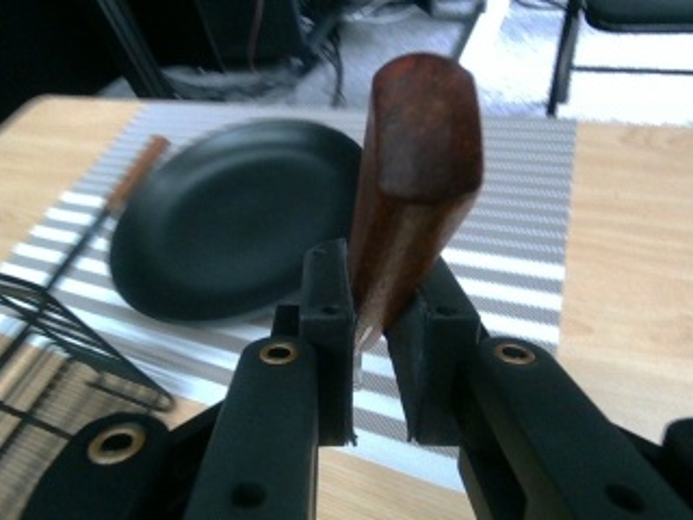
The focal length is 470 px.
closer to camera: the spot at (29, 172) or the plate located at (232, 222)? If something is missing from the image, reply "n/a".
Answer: The plate located at (232, 222)
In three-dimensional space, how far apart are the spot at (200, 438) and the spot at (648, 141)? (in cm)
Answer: 39.2 centimeters
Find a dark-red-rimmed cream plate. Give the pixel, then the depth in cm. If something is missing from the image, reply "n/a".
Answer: n/a
